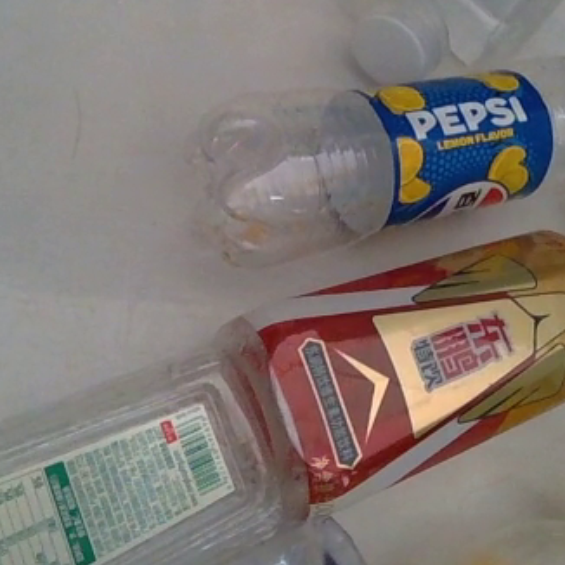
Query: Tap the green-printed label at [92, 498] on its side farthest from the blue Pepsi bottle at [430, 151]. Does it scoot right or left as the camera sees it?
Result: right
Query: If the gripper moved sideways into the green-printed label at [92, 498], which side of the gripper, right or left, would trail behind the contact, as the camera sees it?
Result: right
Query: When a scanner sweeps this picture from top to bottom, does it reach the blue Pepsi bottle at [430, 151] earlier than the green-printed label at [92, 498]?
Result: yes
Query: If rows were numbered upward starting from the bottom edge, which of the green-printed label at [92, 498] or the blue Pepsi bottle at [430, 151] would be in a lower-numbered row?
Result: the green-printed label
